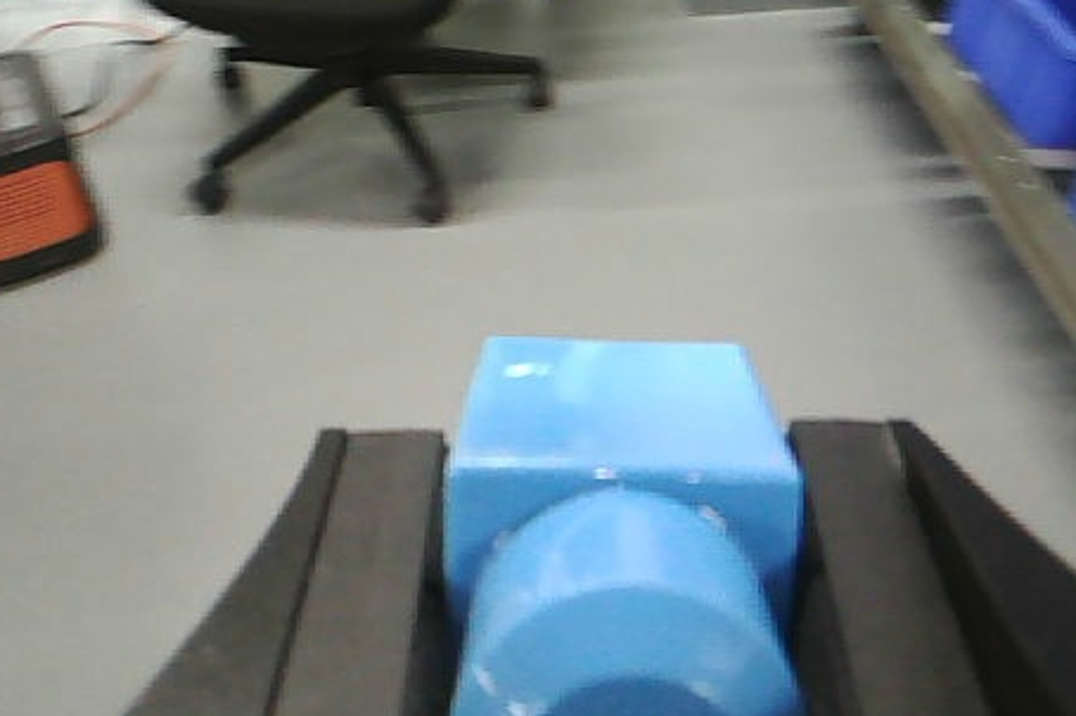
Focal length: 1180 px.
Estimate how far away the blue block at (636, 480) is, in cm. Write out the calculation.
True size ≈ 3.0 cm
Edge pixels: (449, 479), (799, 482)
Size in pixels = √((799 − 449)² + (482 − 479)²) = 350 px
Depth = focal length × true size ÷ size in pixels = 1180 × 3.0 ÷ 350 = 10.1 cm
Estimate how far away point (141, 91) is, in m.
2.246
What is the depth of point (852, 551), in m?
0.097
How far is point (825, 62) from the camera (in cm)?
227.2
